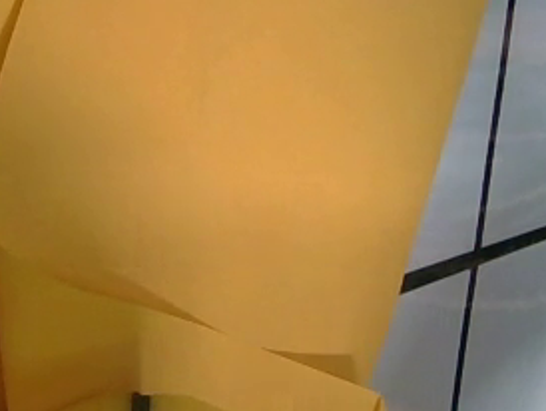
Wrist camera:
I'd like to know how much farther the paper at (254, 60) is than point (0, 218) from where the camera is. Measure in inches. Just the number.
1.1

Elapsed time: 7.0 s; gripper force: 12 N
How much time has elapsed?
The elapsed time is 7.0 s.

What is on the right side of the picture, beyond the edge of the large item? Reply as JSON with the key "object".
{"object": "grey surface with crossing black lines"}

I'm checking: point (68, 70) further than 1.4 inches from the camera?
yes

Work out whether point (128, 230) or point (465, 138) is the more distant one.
point (465, 138)

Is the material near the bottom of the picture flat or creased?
Creased and folded

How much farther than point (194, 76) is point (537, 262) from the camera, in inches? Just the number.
5.0

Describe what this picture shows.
A large yellow-orange sheet of what looks like paper, creased near the bottom, covers most of the view in front of a grey surface with black lines.

